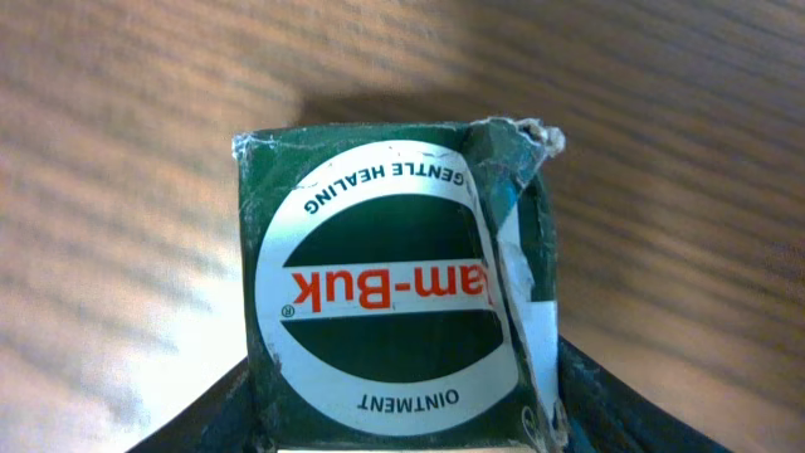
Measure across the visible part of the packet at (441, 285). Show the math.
Physical size ≈ 5.4 cm
Edges: (244, 287), (554, 284)
Size in pixels = √((554 - 244)² + (287 - 284)²) = 310 px
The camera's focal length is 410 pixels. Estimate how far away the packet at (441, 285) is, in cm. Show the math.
Distance = focal length × physical size / size in pixels = 410 × 5.4 / 310 = 7.1 cm
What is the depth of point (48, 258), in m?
0.104
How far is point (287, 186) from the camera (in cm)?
7.1
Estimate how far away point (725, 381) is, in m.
0.118
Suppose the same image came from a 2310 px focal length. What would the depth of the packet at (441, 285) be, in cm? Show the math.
Distance = focal length × physical size / size in pixels = 2310 × 5.4 / 310 = 40.2 cm
